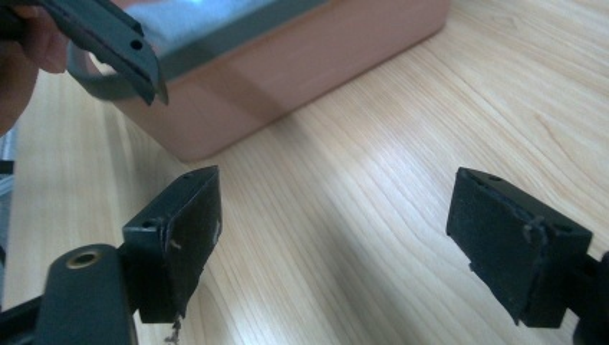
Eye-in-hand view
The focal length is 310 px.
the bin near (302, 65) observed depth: 0.201 m
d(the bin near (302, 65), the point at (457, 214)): 0.144 m
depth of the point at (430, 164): 0.187 m
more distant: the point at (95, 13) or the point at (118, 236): the point at (118, 236)
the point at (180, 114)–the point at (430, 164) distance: 0.152 m
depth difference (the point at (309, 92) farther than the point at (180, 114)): 0.038 m
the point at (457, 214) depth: 0.091 m
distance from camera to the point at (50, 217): 0.228 m
